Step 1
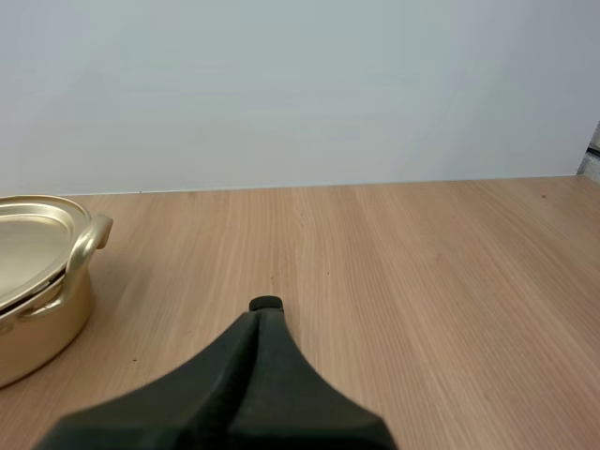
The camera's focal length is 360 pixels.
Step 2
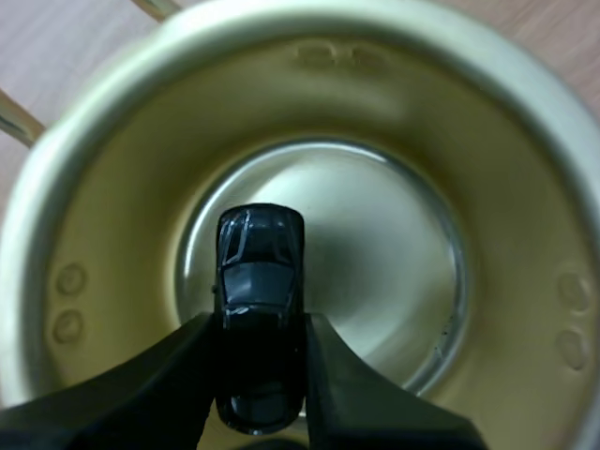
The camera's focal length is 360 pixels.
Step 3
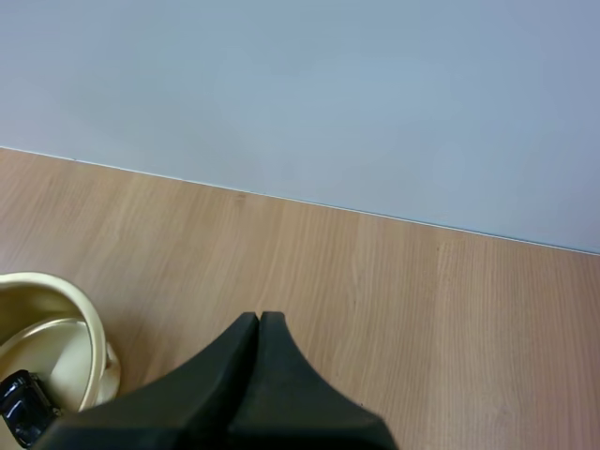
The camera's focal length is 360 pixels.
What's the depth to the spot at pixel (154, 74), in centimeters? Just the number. 27.7
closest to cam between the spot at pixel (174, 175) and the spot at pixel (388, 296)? spot at pixel (388, 296)
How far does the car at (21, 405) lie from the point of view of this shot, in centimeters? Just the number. 27.7
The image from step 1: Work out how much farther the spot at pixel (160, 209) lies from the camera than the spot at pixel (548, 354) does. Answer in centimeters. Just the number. 18.2
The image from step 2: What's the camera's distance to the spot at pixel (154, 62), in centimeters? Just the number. 9.5
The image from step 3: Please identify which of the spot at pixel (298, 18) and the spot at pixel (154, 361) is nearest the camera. spot at pixel (298, 18)
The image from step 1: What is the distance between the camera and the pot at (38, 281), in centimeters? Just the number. 22.4
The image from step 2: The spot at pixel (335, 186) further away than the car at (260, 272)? yep
